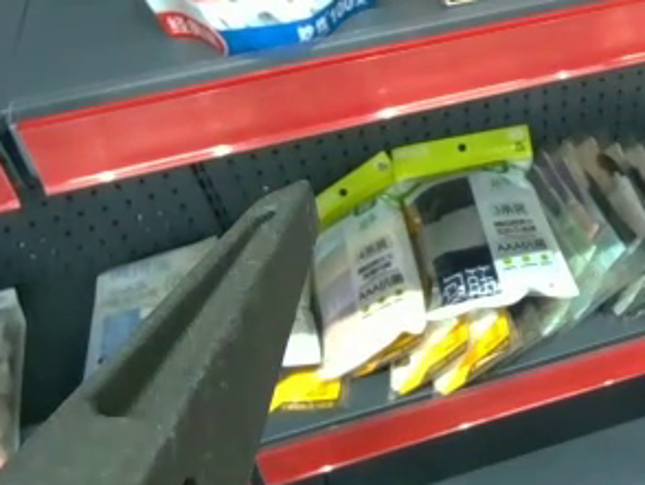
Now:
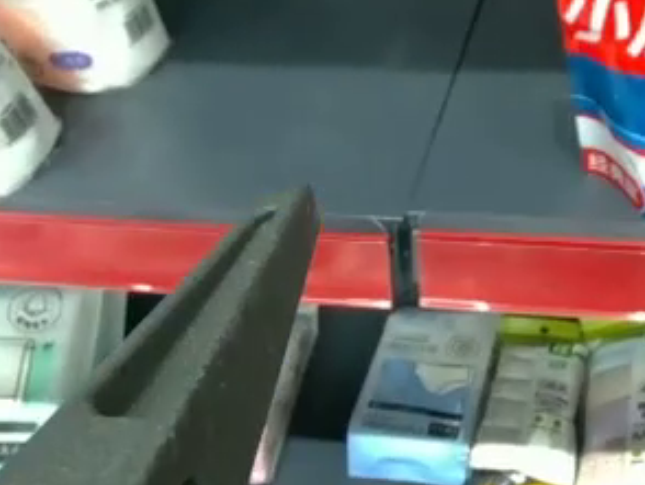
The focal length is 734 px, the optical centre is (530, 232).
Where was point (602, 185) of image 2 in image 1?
[188, 44]
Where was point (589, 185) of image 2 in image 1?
[176, 47]
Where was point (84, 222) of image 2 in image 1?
out of view
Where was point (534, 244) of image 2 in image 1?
[132, 105]
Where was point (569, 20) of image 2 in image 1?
out of view
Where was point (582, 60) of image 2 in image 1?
out of view
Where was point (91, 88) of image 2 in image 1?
out of view
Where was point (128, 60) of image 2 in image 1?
out of view
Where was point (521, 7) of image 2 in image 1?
out of view
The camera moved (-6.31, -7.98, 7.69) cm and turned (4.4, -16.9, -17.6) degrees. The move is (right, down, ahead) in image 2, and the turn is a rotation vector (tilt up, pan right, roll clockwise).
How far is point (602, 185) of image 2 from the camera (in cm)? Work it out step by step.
Same point in image 1: (188, 44)
Lens distortion: small
With the camera's turn undone = (188, 44) rotated by (-4.4, 16.9, 17.6) degrees = (483, 60)
Shift in y = 60 − 185 = -125 px
Pixels from centre = 60 − 232 = -172 px
Depth = (focal length × move down − pixels from centre × move ahead) / shift = (734 × (-7.98) − (-172) × 7.69) / (-125) = (-5857.32 − (-1322.68)) / (-125) = -4534.64 / (-125) = 36.3 cm
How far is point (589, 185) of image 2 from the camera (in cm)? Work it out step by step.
Same point in image 1: (176, 47)
Lens distortion: small
With the camera's turn undone = (176, 47) rotated by (-4.4, 16.9, 17.6) degrees = (472, 60)
Shift in y = 60 − 185 = -125 px
Pixels from centre = 60 − 232 = -172 px
Depth = (focal length × move down − pixels from centre × move ahead) / shift = (734 × (-7.98) − (-172) × 7.69) / (-125) = (-5857.32 − (-1322.68)) / (-125) = -4534.64 / (-125) = 36.3 cm
